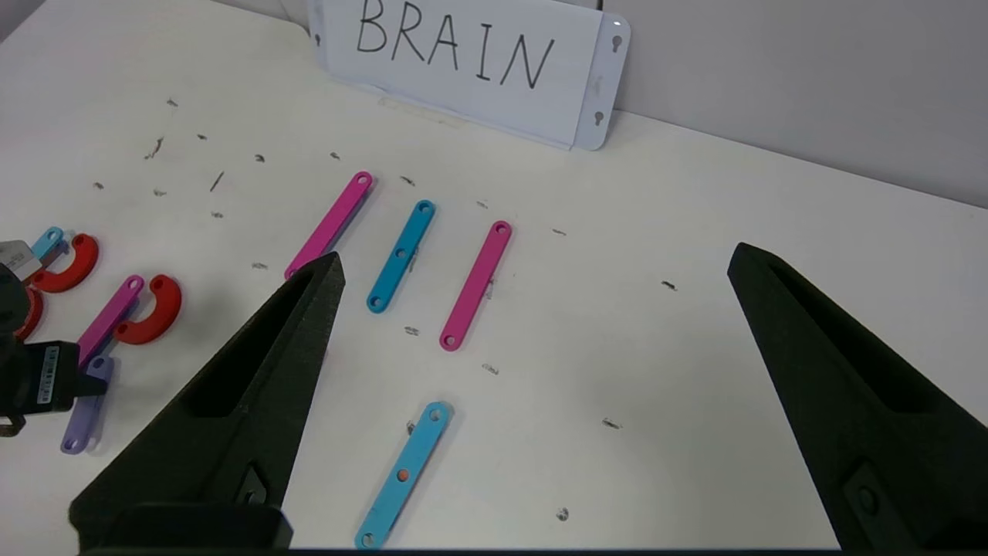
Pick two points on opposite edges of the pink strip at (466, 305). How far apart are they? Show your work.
True size ≈ 12.9 cm
Opposite edges: (446, 350), (505, 222)
Size in the image = sqrt((505 - 446)^2 + (350 - 222)^2) = 141 px
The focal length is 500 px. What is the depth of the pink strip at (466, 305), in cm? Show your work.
Depth = focal length * true size / size in the image = 500 * 12.9 / 141 = 45.7 cm
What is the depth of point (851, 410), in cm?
8.7
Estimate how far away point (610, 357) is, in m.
0.407
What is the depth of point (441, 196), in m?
0.490
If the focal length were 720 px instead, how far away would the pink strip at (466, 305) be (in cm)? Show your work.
Depth = focal length * true size / size in the image = 720 * 12.9 / 141 = 65.9 cm
